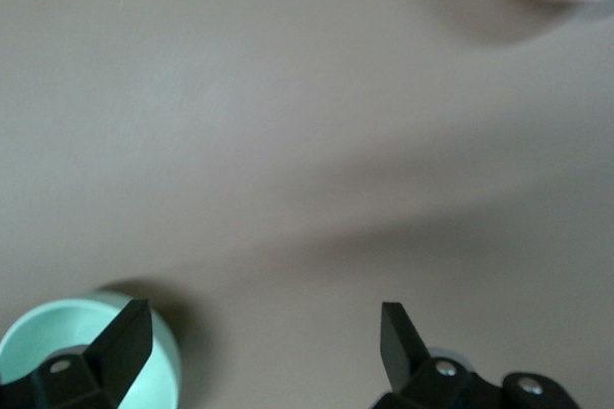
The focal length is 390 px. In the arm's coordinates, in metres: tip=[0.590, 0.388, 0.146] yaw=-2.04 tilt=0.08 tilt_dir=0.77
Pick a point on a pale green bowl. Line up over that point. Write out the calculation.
Pale green bowl: pixel (56, 325)
Where the gripper would land: (294, 226)
Offset right in the picture ≈ -0.181 m
Offset up in the picture ≈ -0.069 m
Picture right, in the arm's axes = (cos(yaw), sin(yaw)) = (cos(-2.04), sin(-2.04)) = (-0.452, -0.892)
Picture up, in the arm's axes = (-sin(yaw), cos(yaw)) = (0.892, -0.452)
Move = offset right × picture right + offset up × picture up = -0.181 × (-0.452, -0.892) + (-0.069) × (0.892, -0.452) = (0.020, 0.193) m
Goal = tip + move = (0.590, 0.388) + (0.020, 0.193) = (0.610, 0.581) m
Distance to move = √(0.020² + 0.193²) = 0.194 m
Lined up to begin with (within 0.02 m)? 0.194 ≥ 0.02, so no
